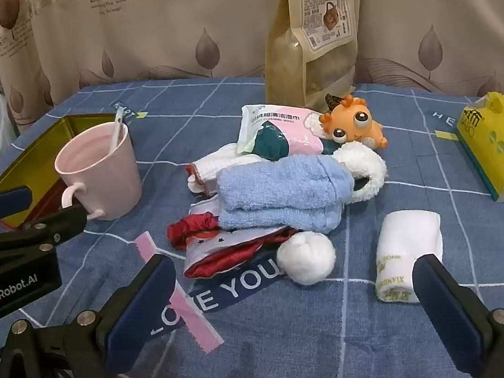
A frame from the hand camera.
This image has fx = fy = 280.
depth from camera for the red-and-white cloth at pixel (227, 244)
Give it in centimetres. 20.7 cm
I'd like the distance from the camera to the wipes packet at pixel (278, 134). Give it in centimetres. 30.3 cm
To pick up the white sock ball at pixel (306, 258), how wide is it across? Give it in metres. 0.042 m
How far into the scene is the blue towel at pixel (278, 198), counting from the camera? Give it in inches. 8.6 in
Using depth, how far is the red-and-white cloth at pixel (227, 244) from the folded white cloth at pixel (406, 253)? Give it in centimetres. 14.0 cm
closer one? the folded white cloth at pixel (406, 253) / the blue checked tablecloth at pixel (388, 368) the blue checked tablecloth
